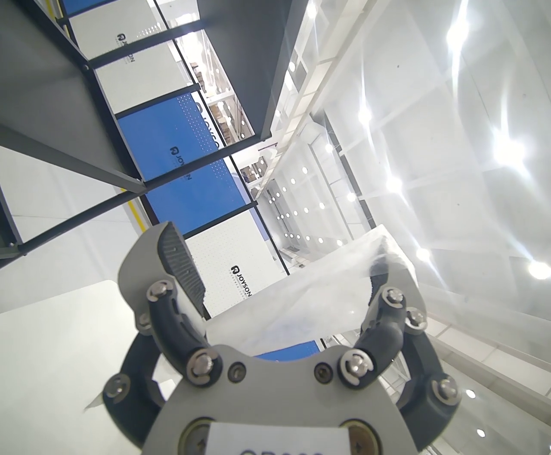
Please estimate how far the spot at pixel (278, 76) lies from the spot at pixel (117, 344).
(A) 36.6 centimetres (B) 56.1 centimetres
(B)
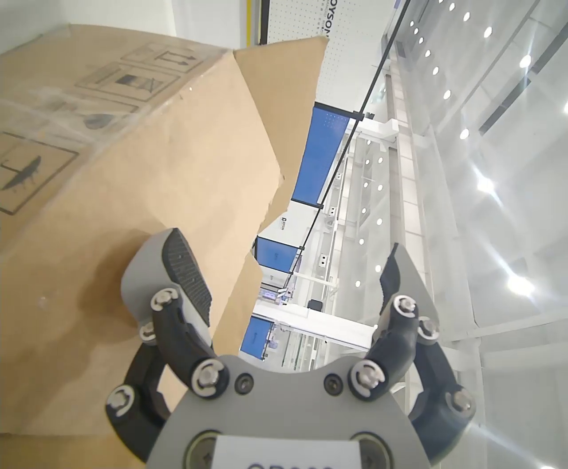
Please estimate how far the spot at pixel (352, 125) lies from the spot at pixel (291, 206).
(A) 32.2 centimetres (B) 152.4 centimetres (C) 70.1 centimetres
(B)
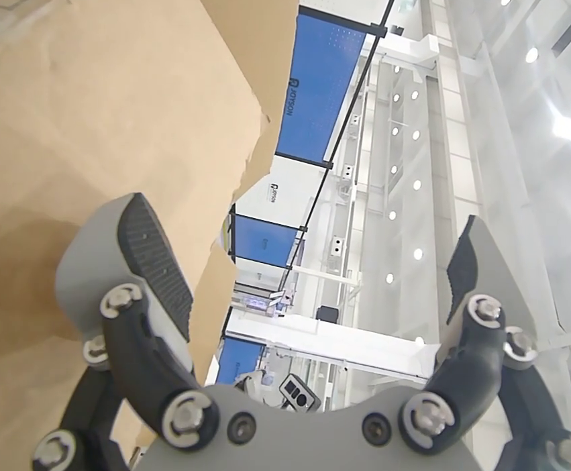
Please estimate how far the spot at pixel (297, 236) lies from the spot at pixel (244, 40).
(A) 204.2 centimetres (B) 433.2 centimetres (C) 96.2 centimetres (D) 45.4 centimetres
(B)
